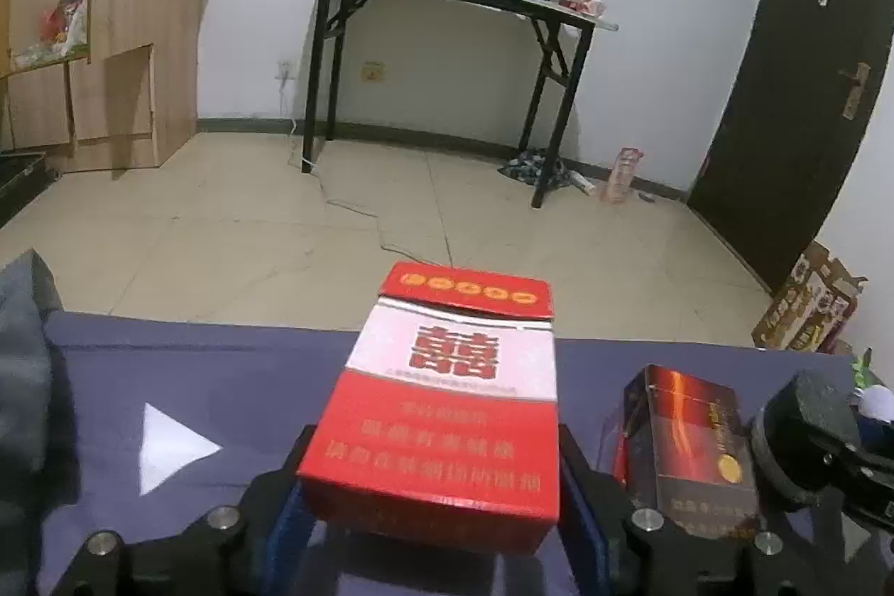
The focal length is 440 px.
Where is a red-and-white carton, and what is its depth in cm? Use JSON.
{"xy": [452, 394], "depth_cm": 10.6}
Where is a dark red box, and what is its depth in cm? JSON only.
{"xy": [693, 445], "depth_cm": 13.6}
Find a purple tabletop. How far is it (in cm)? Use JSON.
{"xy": [224, 367], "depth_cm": 19.6}
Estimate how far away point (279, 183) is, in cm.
130.5
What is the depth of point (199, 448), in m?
0.17
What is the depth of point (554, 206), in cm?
155.7
